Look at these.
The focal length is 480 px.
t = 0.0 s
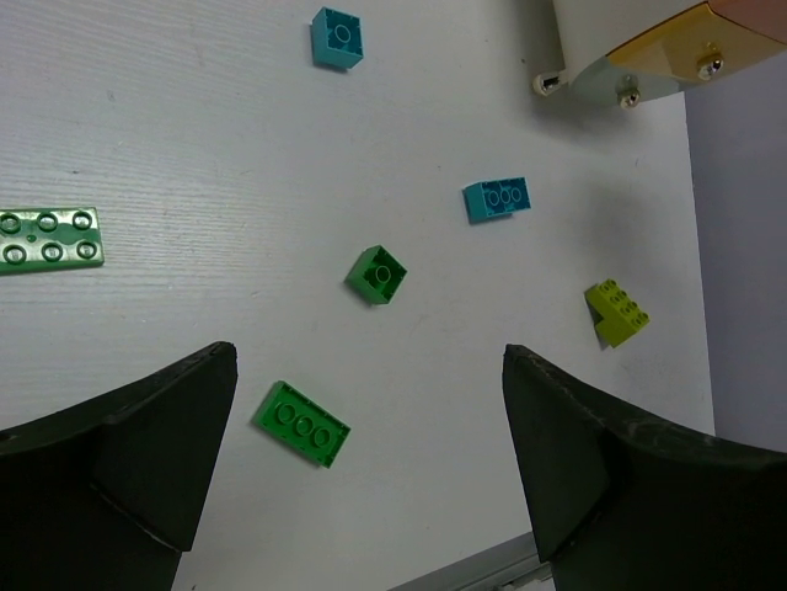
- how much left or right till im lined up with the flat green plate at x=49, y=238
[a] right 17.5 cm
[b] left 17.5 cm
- b
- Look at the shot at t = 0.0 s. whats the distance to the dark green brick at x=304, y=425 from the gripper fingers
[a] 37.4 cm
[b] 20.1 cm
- b
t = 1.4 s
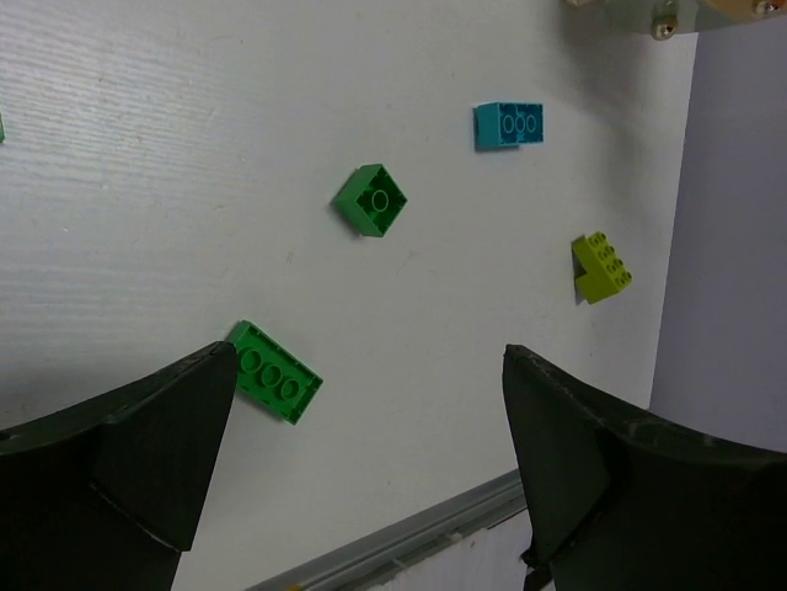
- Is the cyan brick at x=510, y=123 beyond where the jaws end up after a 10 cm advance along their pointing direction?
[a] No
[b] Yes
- b
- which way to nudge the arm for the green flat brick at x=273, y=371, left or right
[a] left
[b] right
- a
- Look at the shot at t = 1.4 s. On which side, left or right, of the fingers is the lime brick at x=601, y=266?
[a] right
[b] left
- a
